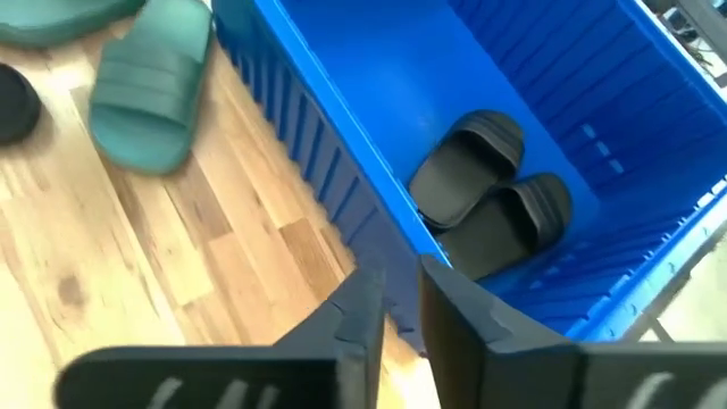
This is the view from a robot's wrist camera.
Homework: in the wrist camera image, how far above or below the gripper axis is the sage green slide @ (144,96)? [inches] Answer in JSON. Positive means up.
Answer: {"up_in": 1.1}
Distance from the end of the fingers to the black slide @ (473,163), please. [inches] Answer in JSON.
Answer: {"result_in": 16.8}
right of the claw: the sage green slide @ (144,96)? Answer in JSON.
Answer: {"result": false}
After going 5 in forward, am I still short of the sage green slide @ (144,96)? Answer in JSON.
Answer: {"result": true}
